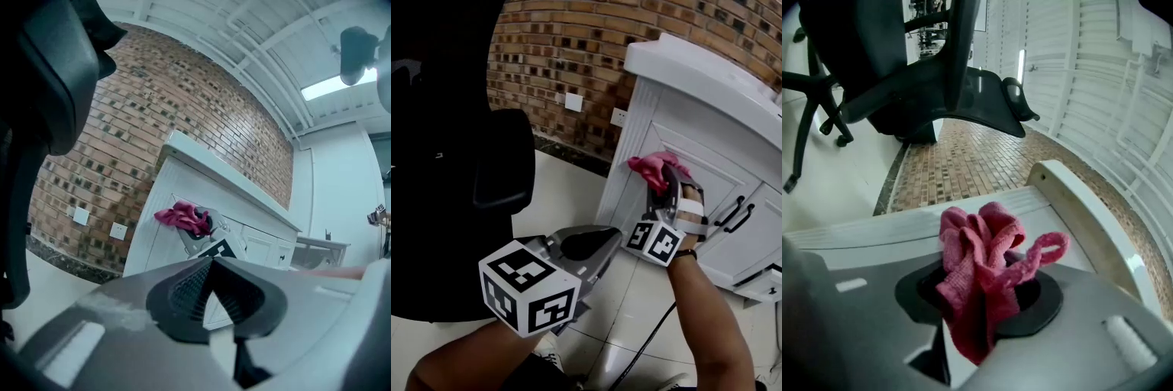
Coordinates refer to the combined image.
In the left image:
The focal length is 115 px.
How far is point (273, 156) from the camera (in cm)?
141.9
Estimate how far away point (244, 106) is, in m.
1.160
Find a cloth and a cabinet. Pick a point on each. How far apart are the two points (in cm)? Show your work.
Cloth: at (183, 217), depth ≈ 24.1 cm
Cabinet: at (154, 222), depth ≈ 25.8 cm
Difference in the image plane ≈ 8.0 cm
Depth difference = 25.8 − 24.1 = 1.7 cm
Straight-line distance = √(difference in the image plane² + depth difference²) = √(8.0² + 1.7²) = 8.2 cm
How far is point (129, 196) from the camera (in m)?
0.599
